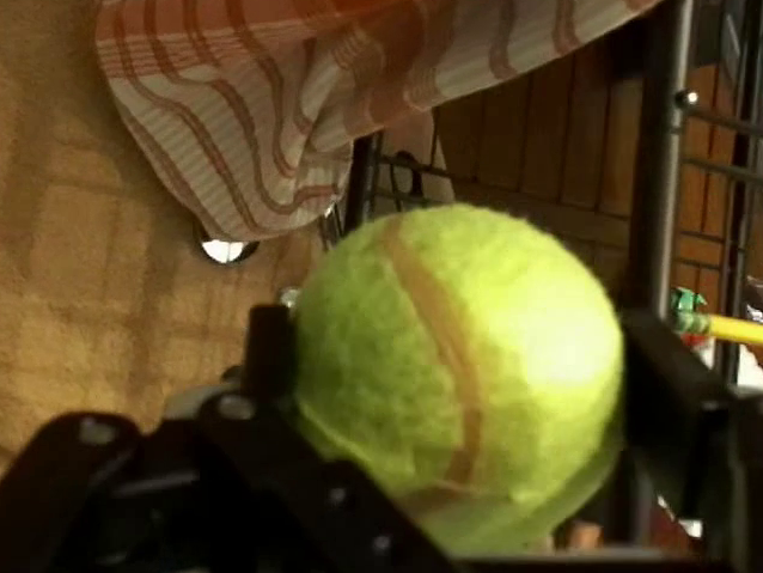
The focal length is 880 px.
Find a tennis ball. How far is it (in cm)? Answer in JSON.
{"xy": [456, 323], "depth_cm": 14.0}
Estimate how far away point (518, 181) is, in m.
0.65
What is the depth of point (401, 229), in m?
0.15
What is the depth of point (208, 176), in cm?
48.7
